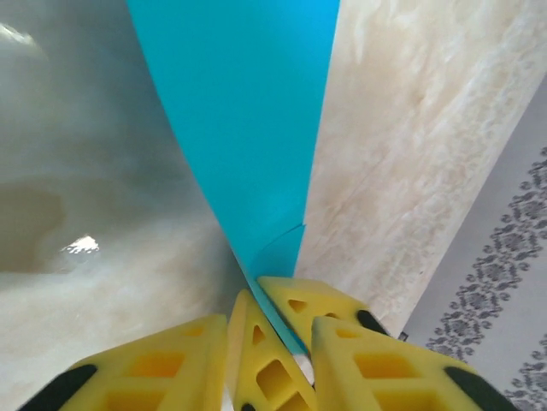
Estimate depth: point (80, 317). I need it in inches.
4.1 in
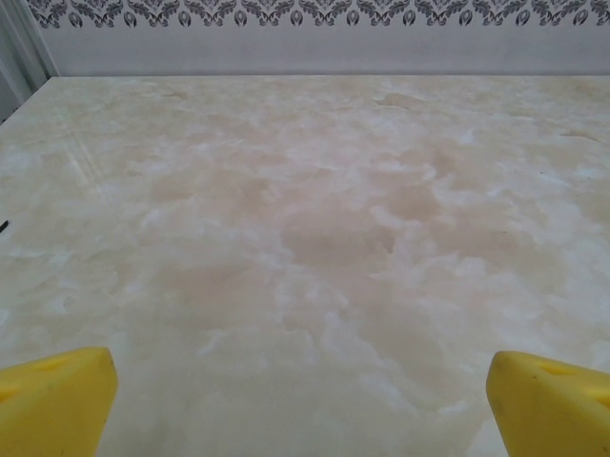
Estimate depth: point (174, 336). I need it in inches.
7.6 in
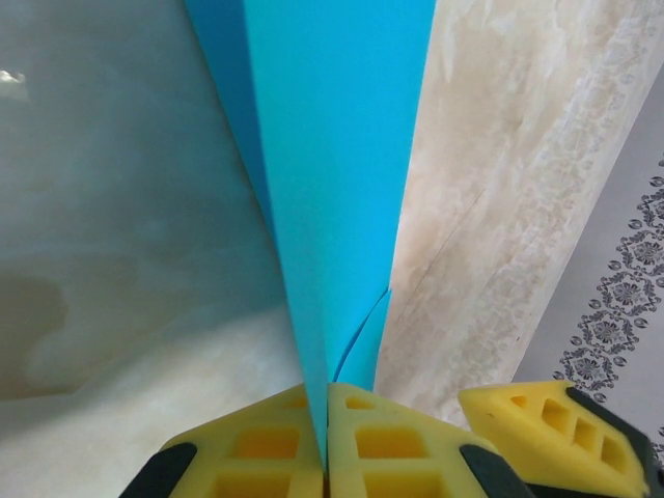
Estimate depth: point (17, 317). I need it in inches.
2.6 in
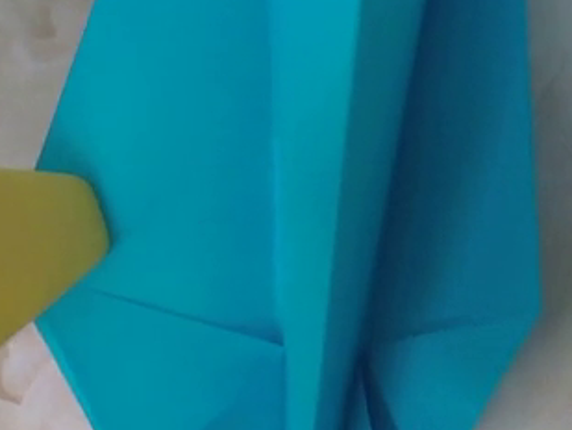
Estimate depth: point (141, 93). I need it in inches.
4.9 in
